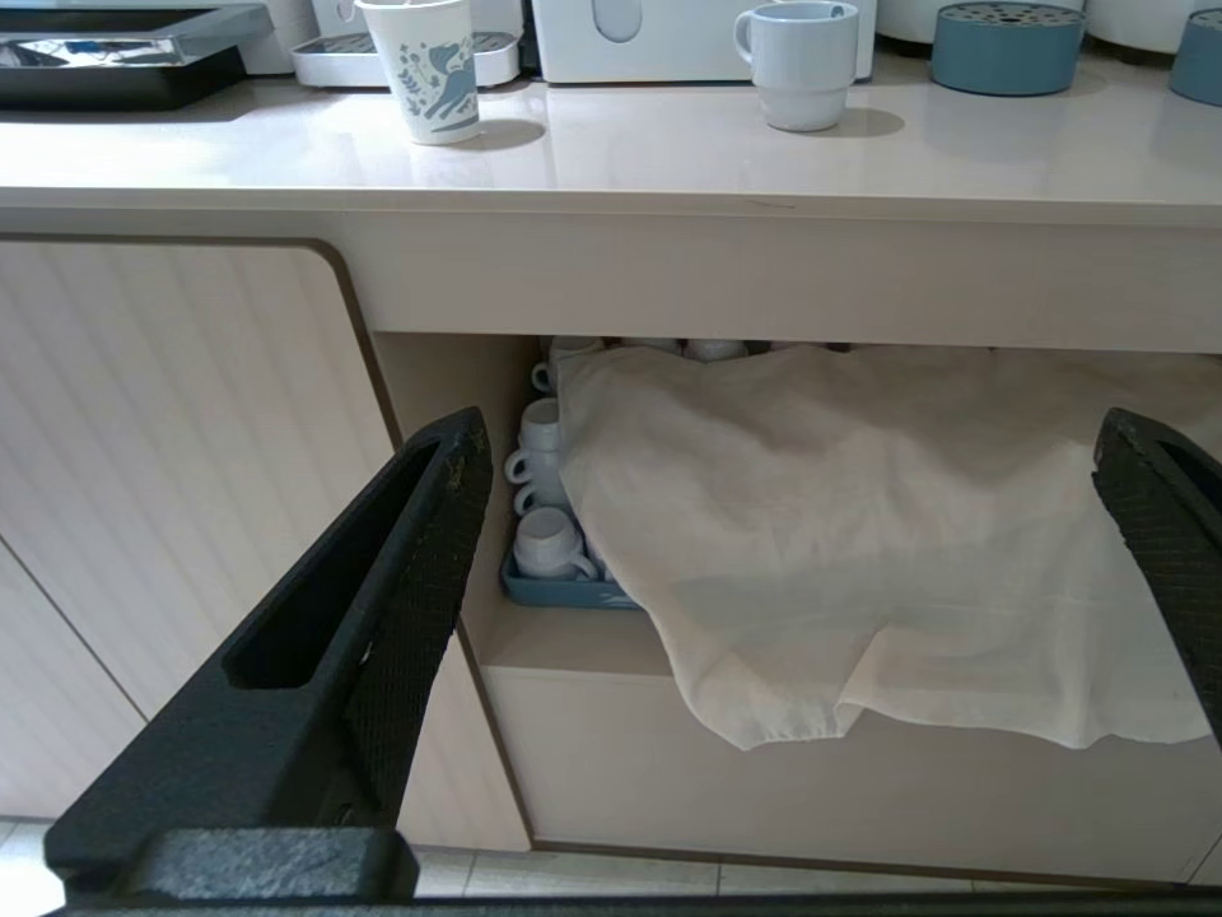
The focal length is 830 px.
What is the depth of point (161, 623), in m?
0.834
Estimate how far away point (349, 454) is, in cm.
65.7
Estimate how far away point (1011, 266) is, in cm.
52.6
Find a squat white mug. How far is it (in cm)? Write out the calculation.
Location: (796, 36)
Opposite edges: (750, 65), (856, 65)
Size in the image = 856 - 750 = 106 px
Actual size ≈ 7.4 cm
Depth = focal length · actual size / size in the image = 830 · 7.4 / 106 = 57.9 cm
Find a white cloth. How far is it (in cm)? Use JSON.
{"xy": [853, 533], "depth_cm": 80.3}
